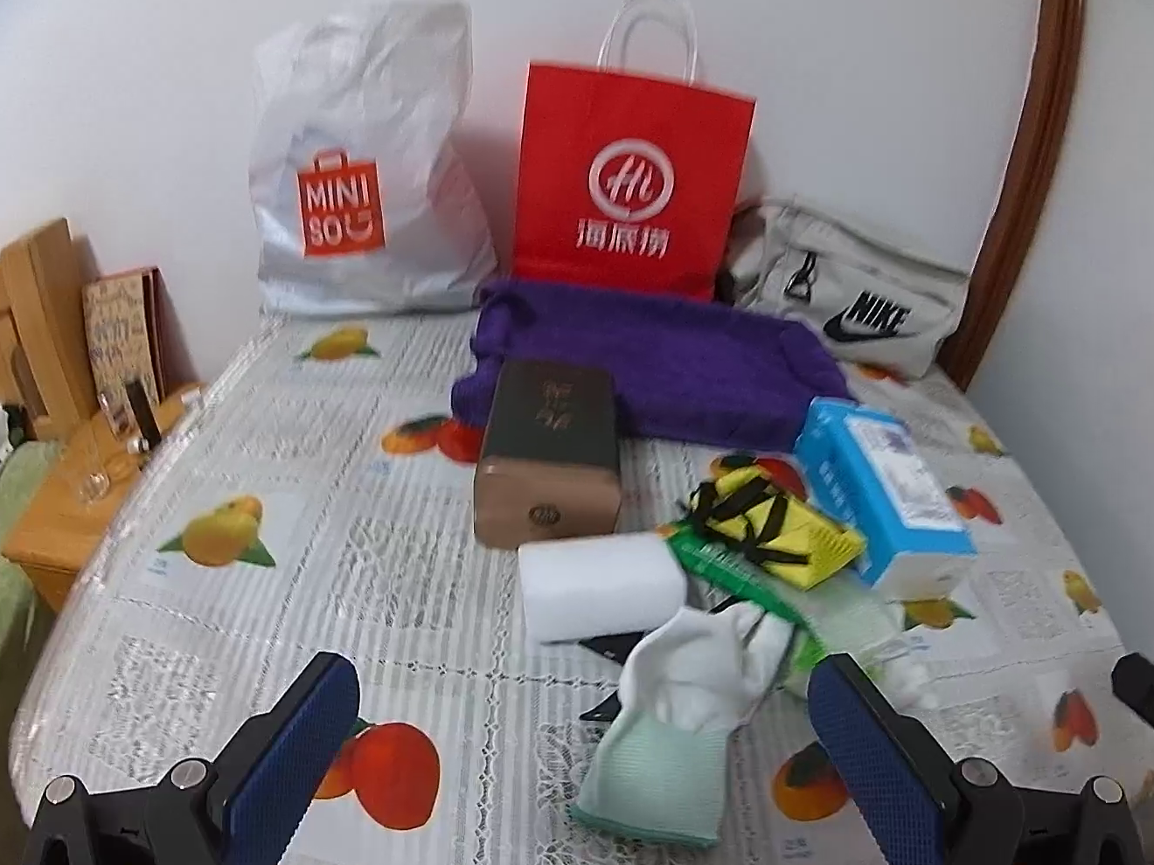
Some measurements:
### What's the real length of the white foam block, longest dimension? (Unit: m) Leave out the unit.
0.08

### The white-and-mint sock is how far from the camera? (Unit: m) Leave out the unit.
0.23

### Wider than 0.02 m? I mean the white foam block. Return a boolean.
true

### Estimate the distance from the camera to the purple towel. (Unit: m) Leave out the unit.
0.49

